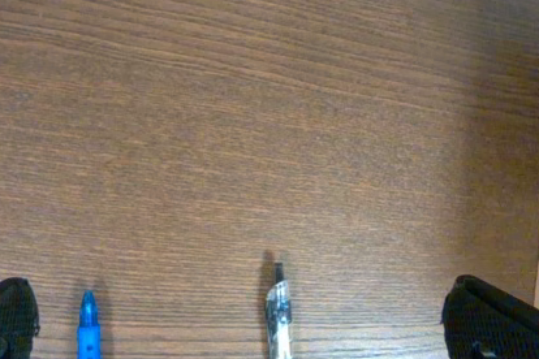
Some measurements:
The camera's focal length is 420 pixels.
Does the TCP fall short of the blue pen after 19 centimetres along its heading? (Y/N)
N.

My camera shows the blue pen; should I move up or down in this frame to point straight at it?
Down.

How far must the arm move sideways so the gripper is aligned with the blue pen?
Left: 8.0 centimetres.

